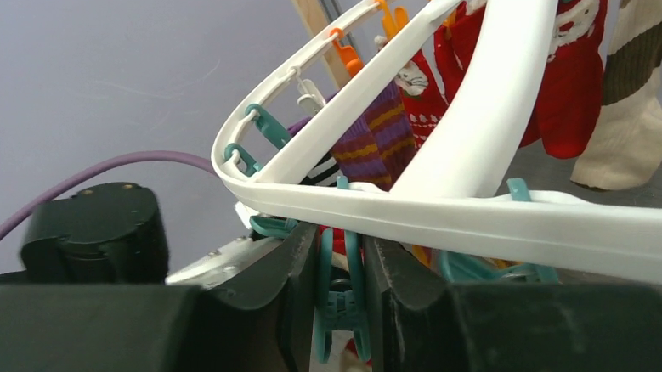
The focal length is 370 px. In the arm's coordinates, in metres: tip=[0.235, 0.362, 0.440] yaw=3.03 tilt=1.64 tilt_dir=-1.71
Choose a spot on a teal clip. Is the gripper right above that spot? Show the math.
Teal clip: pixel (339, 304)
Where the gripper would land: (339, 226)
Gap right in the picture: about 0.000 m
Gap up in the picture: about -0.033 m
Picture right, in the arm's axes = (cos(yaw), sin(yaw)) = (cos(3.03), sin(3.03)) = (-0.994, 0.111)
Picture up, in the arm's axes = (-sin(yaw), cos(yaw)) = (-0.111, -0.994)
Move = gap right * picture right + gap up * picture up = 0.000 * (-0.994, 0.111) + (-0.033) * (-0.111, -0.994) = (0.004, 0.033) m
New position = tip + move = (0.235, 0.362) + (0.004, 0.033) = (0.239, 0.395) m
Distance to move = sqrt(0.004^2 + 0.033^2) = 0.033 m
Lined up (within 0.02 m)? 0.033 >= 0.02, so no
